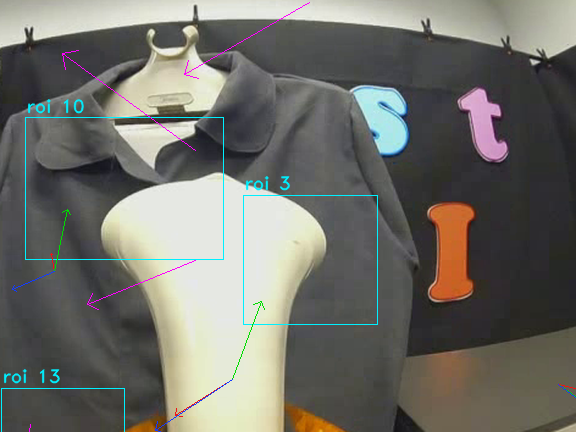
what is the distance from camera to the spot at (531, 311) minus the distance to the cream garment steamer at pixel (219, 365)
Behind the cream garment steamer at pixel (219, 365), at a greater camera distance, sits the spot at (531, 311), by 103.5 cm.
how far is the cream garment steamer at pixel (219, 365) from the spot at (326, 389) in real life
From the spot at (326, 389) to the cream garment steamer at pixel (219, 365) it is 25.6 cm.
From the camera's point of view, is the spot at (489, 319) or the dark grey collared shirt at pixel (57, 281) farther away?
Of the dark grey collared shirt at pixel (57, 281) and the spot at (489, 319), the one sitting further away is the spot at (489, 319).
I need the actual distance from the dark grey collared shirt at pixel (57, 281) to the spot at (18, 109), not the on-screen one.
Between the dark grey collared shirt at pixel (57, 281) and the spot at (18, 109), the distance is 107.6 cm.
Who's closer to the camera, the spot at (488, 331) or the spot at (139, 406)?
The spot at (488, 331) and the spot at (139, 406) differ in depth, and the closer of them is the spot at (139, 406).
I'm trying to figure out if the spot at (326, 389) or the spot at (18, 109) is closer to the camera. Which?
Measured from the camera, the closer of the spot at (326, 389) and the spot at (18, 109) is the spot at (326, 389).
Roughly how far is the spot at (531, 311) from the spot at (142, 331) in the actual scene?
The vector from the spot at (531, 311) to the spot at (142, 331) has a length of 129.4 cm.
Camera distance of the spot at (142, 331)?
The distance between the lens and the spot at (142, 331) is 32.4 cm.
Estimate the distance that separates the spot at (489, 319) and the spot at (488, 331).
The distance from the spot at (489, 319) to the spot at (488, 331) is 4.5 cm.
